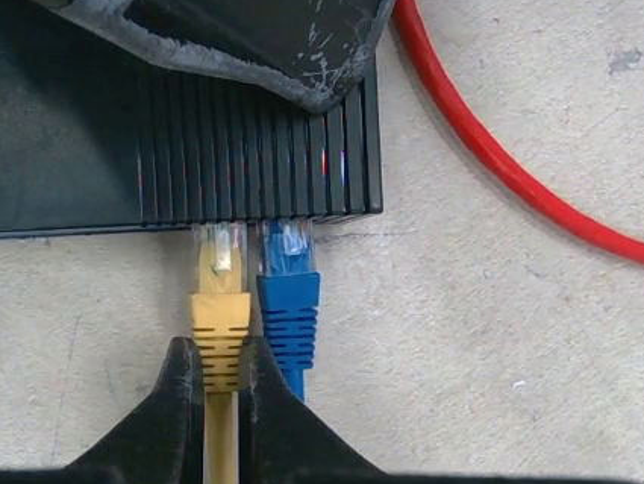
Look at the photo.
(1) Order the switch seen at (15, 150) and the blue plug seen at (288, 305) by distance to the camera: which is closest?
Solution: The switch is closer.
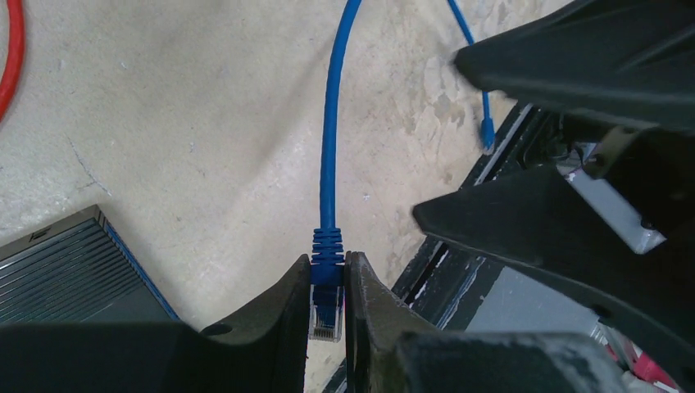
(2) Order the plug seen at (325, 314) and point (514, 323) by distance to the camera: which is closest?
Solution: The plug seen at (325, 314) is closer.
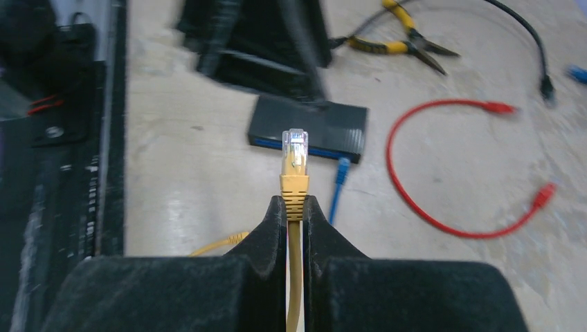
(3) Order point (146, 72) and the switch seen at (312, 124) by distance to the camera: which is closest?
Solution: The switch seen at (312, 124) is closer.
